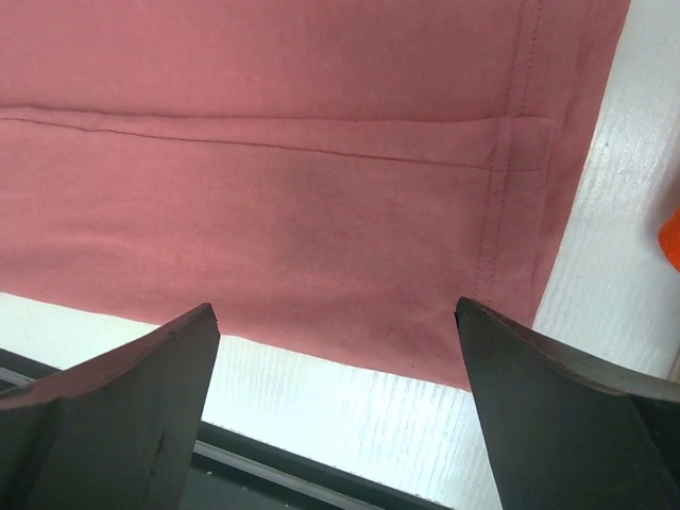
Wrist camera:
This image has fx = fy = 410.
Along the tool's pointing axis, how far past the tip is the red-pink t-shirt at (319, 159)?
around 6.5 cm
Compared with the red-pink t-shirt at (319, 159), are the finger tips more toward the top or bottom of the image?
bottom
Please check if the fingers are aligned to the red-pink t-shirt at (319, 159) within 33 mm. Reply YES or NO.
YES
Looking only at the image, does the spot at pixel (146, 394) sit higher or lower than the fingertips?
lower
